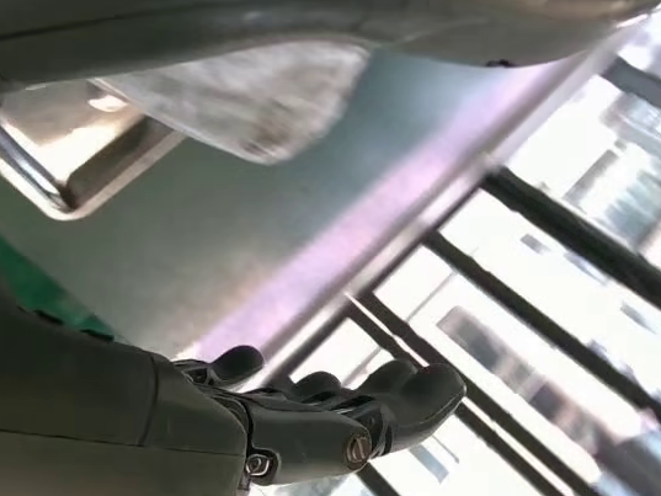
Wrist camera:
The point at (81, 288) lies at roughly 39.7 centimeters from the camera.
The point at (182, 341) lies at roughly 53.7 centimeters from the camera.
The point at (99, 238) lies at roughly 37.9 centimeters from the camera.
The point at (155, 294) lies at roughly 46.0 centimeters from the camera.
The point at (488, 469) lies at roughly 150.2 centimeters from the camera.
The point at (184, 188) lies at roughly 40.9 centimeters from the camera.
